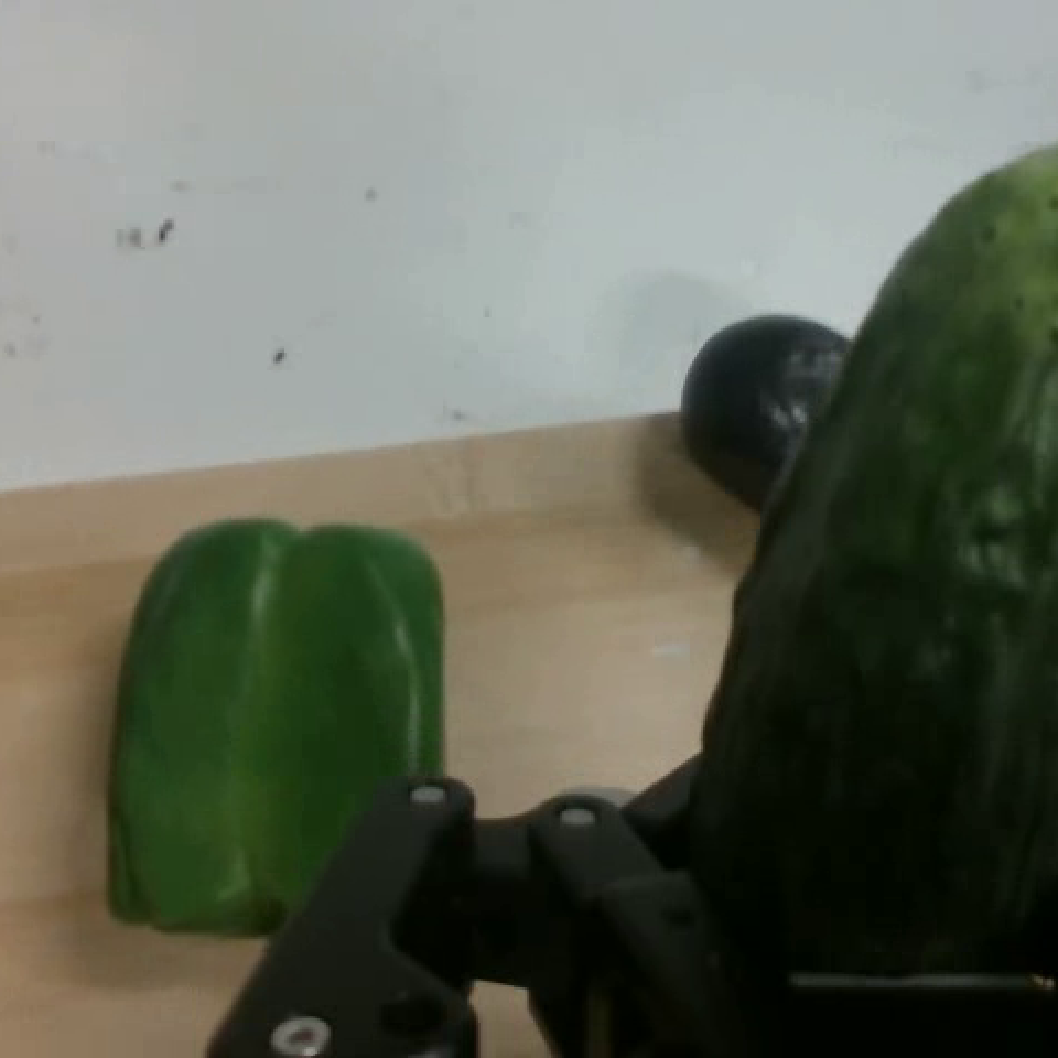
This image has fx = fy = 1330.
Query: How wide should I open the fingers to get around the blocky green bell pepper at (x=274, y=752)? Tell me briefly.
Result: The width of the blocky green bell pepper at (x=274, y=752) is 6.1 cm.
